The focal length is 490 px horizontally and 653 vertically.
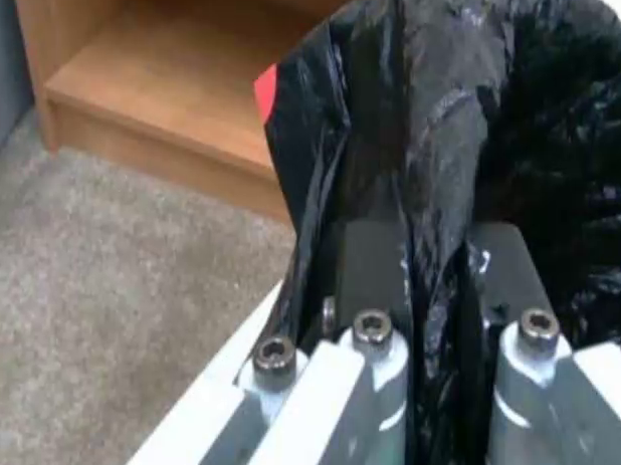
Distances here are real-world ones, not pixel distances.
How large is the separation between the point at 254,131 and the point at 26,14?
0.238 metres

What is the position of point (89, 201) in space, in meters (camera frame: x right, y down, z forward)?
(-0.241, -0.026, 0.581)

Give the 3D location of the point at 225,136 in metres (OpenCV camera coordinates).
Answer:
(-0.094, -0.082, 0.572)

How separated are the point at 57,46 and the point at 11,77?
0.193 ft

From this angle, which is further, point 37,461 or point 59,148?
point 59,148

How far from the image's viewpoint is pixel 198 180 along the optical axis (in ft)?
1.969

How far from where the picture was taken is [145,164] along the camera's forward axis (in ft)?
1.996

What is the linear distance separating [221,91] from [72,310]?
0.808 feet

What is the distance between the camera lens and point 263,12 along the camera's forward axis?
2.452 ft

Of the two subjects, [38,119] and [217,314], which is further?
[38,119]

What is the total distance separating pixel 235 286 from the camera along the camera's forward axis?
0.541 m

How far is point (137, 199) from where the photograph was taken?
0.593 m

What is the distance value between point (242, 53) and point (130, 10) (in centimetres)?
15.6

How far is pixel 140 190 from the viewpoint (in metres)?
0.602

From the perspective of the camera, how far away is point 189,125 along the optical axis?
0.575 meters

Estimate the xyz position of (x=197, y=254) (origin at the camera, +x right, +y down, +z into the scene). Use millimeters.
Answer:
(-121, 18, 559)

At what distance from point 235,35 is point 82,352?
14.67 inches

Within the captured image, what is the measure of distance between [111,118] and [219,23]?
0.204 meters

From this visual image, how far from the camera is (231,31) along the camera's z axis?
70.1 cm

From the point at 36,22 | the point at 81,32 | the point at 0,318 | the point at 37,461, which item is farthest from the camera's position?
the point at 81,32

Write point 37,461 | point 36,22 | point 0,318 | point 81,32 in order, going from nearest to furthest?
point 37,461 < point 0,318 < point 36,22 < point 81,32

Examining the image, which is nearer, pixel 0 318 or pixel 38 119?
pixel 0 318

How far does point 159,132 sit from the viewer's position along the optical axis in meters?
0.567
